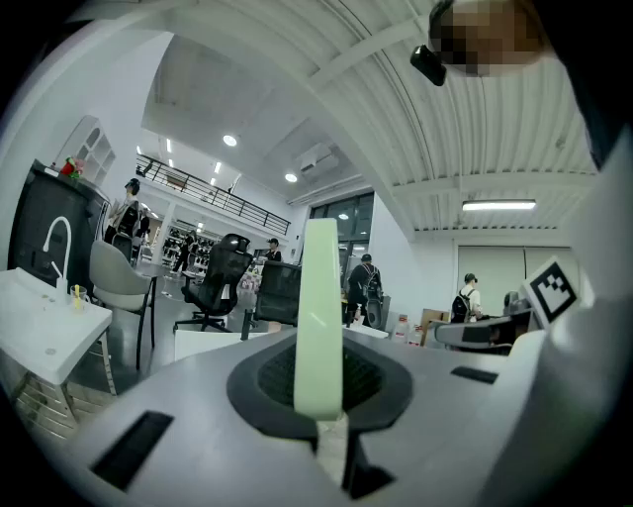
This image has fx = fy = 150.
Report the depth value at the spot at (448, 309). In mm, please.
~2638 mm
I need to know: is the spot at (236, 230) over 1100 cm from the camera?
nope
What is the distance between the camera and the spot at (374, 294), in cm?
~221.8 cm
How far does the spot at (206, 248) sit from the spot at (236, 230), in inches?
~59.6 in
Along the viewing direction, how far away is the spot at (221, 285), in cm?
~137.7 cm
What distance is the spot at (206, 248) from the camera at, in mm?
~5444 mm
